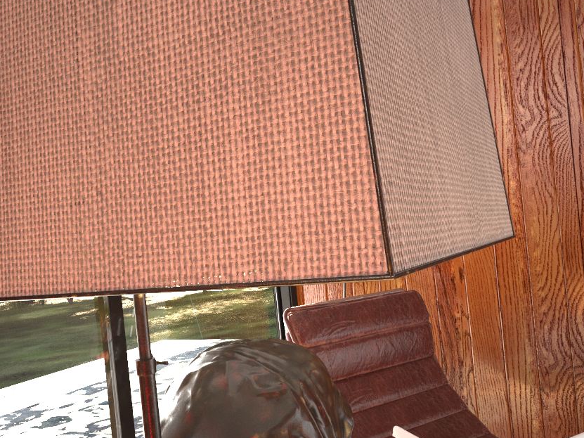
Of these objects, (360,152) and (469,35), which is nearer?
(360,152)

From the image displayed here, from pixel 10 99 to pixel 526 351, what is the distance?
7.58 ft

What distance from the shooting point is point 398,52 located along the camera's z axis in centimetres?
29

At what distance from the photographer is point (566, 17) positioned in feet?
7.36

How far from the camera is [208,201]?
27 cm

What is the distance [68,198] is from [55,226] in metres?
0.02

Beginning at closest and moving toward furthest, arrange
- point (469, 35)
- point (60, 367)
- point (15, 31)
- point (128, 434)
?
point (15, 31), point (469, 35), point (60, 367), point (128, 434)

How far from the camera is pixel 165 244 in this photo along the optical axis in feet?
0.92

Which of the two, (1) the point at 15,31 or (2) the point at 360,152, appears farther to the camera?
(1) the point at 15,31

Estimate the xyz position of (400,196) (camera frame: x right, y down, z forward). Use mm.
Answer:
(45, -9, 257)

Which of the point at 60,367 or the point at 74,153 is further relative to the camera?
the point at 60,367

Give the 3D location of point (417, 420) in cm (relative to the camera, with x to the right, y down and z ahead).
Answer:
(40, 63, 194)

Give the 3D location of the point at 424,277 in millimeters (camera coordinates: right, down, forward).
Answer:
(534, 235, 2499)

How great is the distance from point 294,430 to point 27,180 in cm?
20

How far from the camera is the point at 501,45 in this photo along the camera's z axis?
7.70 feet

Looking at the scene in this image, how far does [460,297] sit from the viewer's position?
243 cm

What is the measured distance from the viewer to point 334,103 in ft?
0.81

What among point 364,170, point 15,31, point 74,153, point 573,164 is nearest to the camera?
point 364,170

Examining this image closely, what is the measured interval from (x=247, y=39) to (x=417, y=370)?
6.45 ft

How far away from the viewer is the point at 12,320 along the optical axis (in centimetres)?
149

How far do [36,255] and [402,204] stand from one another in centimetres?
19

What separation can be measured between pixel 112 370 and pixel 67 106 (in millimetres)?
1578

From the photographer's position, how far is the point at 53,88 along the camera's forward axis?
1.05ft
